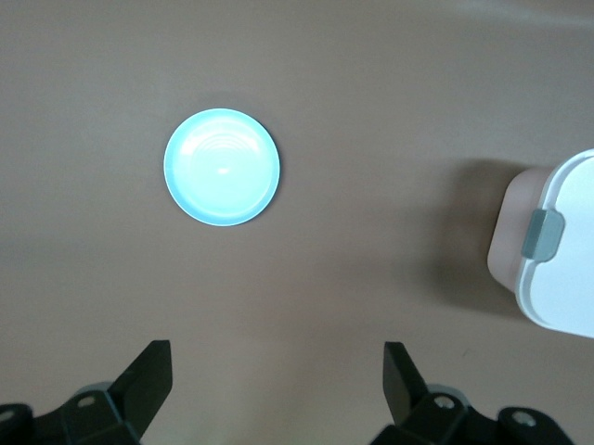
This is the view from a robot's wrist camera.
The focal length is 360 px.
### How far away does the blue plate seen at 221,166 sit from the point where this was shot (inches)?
The blue plate seen at 221,166 sits about 22.8 in away.

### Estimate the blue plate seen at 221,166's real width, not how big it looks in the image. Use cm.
roughly 18.4 cm

